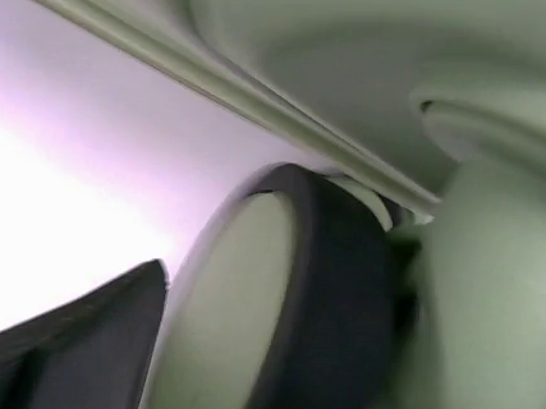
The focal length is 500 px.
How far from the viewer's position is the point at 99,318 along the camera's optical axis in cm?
11.0

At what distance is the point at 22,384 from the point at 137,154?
222 millimetres

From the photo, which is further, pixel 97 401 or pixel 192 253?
pixel 192 253

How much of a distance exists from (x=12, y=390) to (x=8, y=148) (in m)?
0.263

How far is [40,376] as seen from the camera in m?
0.087

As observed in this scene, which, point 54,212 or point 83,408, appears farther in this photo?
point 54,212

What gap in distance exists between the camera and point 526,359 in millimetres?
65

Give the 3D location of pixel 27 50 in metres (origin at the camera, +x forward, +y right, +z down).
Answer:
(0.304, -0.142, -0.089)

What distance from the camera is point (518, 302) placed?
0.064 m

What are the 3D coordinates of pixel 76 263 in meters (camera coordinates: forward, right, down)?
(0.302, -0.114, 0.035)

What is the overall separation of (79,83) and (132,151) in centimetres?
5.0

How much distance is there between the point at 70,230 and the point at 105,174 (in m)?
0.039

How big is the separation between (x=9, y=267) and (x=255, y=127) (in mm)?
170

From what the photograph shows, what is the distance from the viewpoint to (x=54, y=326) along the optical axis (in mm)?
99

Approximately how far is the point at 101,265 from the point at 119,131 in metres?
0.078

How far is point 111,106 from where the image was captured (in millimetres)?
295

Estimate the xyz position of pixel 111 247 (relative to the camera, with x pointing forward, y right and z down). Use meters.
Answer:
(0.298, -0.092, 0.025)

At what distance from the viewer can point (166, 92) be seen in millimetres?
289

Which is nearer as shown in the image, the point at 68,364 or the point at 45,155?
the point at 68,364

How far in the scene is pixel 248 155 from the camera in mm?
281

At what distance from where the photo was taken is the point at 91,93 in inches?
11.71
